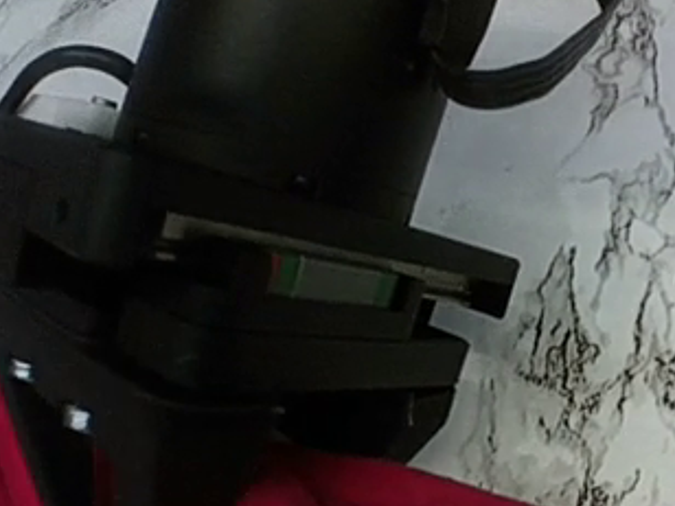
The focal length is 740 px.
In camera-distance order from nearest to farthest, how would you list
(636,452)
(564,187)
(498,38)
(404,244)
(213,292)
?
(213,292), (404,244), (636,452), (564,187), (498,38)

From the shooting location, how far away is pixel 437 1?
107mm

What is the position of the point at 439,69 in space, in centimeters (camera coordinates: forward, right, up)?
(11.3, 1.5, 2.9)

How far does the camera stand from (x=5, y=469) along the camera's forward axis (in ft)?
0.485

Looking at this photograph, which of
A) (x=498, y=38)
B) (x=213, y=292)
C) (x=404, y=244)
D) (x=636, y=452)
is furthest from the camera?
(x=498, y=38)

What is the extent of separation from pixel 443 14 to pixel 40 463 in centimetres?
10.1

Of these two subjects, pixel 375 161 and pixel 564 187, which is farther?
pixel 564 187

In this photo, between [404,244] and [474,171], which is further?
[474,171]

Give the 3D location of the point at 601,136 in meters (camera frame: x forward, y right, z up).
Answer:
(0.204, 0.076, 0.035)

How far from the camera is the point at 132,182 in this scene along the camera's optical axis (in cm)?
7.8

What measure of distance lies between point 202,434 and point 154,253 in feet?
0.079

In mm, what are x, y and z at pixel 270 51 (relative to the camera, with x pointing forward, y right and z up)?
(104, -10, 29)

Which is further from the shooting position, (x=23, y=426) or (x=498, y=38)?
(x=498, y=38)

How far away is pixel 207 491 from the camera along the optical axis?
0.320ft

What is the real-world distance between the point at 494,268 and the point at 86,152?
0.264 feet

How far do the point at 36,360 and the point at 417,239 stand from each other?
0.208 feet

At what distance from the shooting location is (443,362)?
0.129 metres

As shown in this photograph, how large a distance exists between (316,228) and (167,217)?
2.1cm

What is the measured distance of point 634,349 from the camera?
0.562 feet

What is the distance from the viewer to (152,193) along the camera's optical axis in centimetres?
8.0

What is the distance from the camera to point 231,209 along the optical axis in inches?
3.37

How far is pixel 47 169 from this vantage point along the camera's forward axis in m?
0.088
